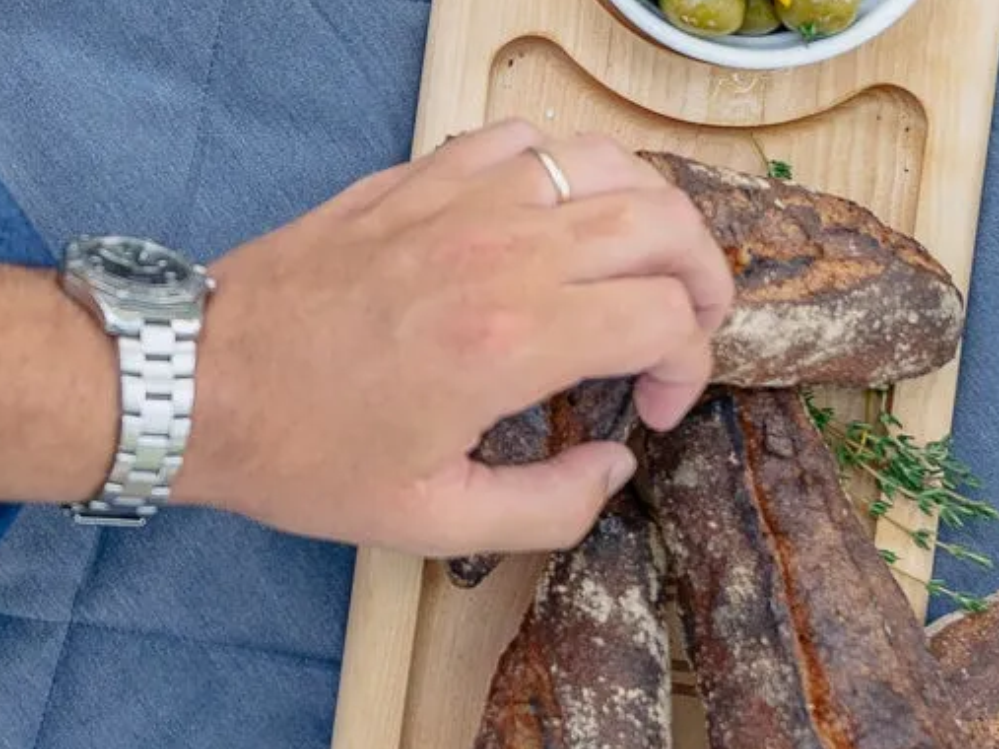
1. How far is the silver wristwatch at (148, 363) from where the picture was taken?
84.7 centimetres.
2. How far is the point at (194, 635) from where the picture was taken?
97.3 centimetres.
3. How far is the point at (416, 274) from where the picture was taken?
84.6 centimetres.
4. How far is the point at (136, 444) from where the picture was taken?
84.9 centimetres.
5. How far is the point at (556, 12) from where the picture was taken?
96.4 centimetres.
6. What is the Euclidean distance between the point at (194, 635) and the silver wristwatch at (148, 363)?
15.5 centimetres.
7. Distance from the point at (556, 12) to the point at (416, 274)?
14.2 centimetres.
